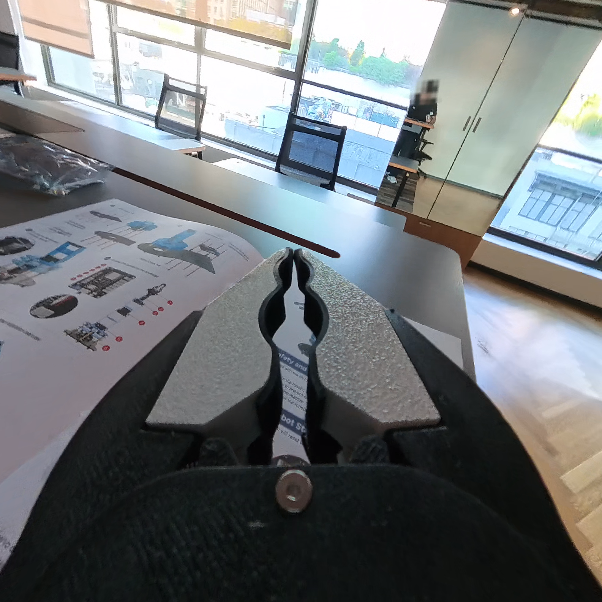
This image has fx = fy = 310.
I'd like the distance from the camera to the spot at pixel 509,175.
227.7 centimeters
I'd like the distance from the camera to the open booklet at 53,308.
20.5 centimeters
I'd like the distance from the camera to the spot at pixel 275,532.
4.8 centimeters
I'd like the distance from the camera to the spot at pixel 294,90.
303.0 centimeters
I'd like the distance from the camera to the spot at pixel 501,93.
204.3 centimeters
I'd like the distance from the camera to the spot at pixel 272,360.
8.0 centimeters
